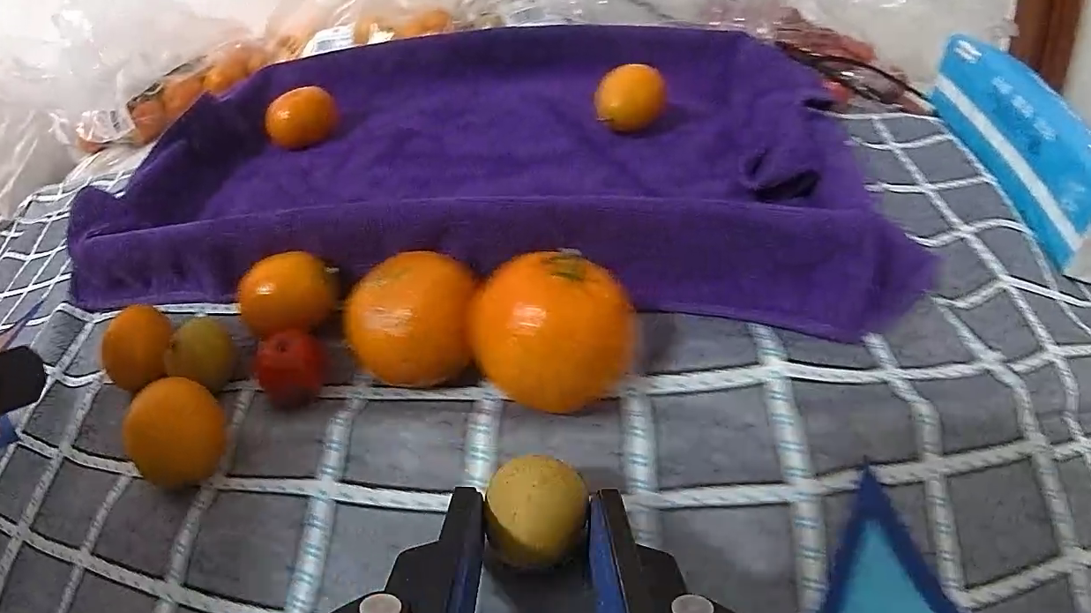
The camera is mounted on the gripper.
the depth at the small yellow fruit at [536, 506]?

~11.0 cm

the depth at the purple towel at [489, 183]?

~22.6 cm

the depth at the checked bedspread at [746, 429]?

~14.0 cm

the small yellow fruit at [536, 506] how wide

~2.1 cm

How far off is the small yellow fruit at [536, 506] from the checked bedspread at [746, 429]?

~6.5 cm

